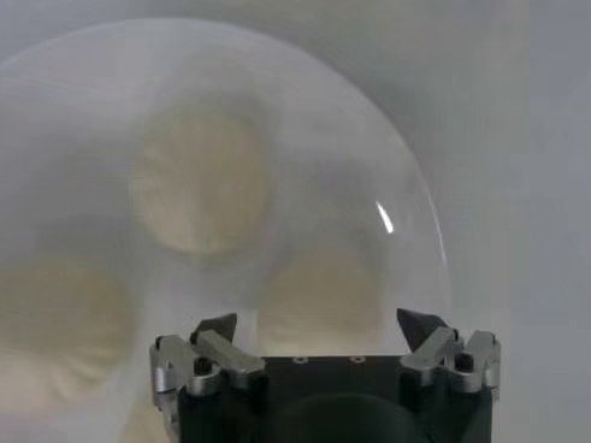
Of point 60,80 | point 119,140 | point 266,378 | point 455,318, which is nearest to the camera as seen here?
point 266,378

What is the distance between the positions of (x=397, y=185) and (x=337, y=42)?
10.6cm

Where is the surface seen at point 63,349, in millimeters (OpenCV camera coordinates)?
(-126, 69, 214)

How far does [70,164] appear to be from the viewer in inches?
8.52

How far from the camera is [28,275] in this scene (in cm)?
21.1

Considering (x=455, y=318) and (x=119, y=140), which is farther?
(x=455, y=318)

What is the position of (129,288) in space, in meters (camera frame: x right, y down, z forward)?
(-0.095, 0.038, 0.227)

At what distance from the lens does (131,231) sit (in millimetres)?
228

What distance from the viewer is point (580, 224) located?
0.328 meters

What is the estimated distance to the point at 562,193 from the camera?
0.323 metres

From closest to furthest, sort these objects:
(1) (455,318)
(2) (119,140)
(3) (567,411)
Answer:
(2) (119,140) < (1) (455,318) < (3) (567,411)

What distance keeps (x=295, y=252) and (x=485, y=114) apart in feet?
0.605

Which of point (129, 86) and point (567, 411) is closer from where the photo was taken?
point (129, 86)

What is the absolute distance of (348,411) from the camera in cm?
13.2

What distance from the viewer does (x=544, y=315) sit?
0.318 meters

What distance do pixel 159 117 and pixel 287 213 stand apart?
0.094 meters

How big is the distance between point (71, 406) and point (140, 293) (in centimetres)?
7.0

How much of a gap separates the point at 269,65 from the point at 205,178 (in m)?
0.075

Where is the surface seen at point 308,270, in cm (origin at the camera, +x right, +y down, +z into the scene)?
(0.9, 3.1, 25.5)

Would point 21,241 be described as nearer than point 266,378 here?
No

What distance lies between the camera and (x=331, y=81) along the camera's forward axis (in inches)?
9.30

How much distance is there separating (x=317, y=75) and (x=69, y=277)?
18.1cm

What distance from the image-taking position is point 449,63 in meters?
0.294
